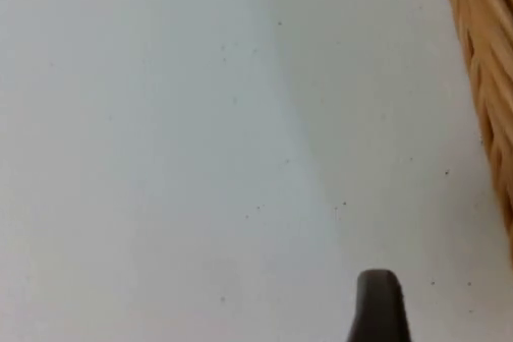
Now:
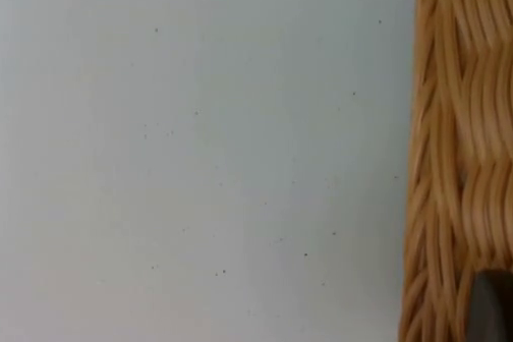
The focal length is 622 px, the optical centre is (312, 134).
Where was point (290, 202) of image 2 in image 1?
[411, 113]
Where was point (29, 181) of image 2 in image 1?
[102, 129]
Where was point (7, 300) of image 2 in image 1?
[103, 259]
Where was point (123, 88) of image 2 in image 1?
[185, 9]
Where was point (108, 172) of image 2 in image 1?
[186, 108]
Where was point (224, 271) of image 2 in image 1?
[341, 204]
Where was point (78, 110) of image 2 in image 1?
[141, 43]
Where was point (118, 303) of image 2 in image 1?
[223, 251]
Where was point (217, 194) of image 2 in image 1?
[317, 116]
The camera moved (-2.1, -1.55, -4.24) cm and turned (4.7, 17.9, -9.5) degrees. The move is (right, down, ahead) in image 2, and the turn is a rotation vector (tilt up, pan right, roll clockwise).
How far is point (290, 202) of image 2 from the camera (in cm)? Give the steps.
Same point in image 1: (411, 113)
Lens distortion: small
Corrected for the turn = (411, 113) rotated by (-4.7, -17.9, 9.5) degrees = (214, 165)
Shift in x = 214 - 290 = -76 px
Pixels from centre = 214 - 312 = -98 px
Depth = (focal length · move right - pixels from centre · move ahead) / shift = (622 · (-2.1) - (-98) · (-4.24)) / (-76) = (-1306.2 - 415.52) / (-76) = -1721.72 / (-76) = 22.7 cm
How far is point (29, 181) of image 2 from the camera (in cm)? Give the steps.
Same point in image 1: (102, 129)
Lens distortion: small
Corrected for the turn = (102, 129) rotated by (-4.7, -17.9, 9.5) degrees = (-148, 125)
Shift in x = -148 - 29 = -177 px
Pixels from centre = -148 - 312 = -460 px
Depth = (focal length · move right - pixels from centre · move ahead) / shift = (622 · (-2.1) - (-460) · (-4.24)) / (-177) = (-1306.2 - 1950.4) / (-177) = -3256.6 / (-177) = 18.4 cm
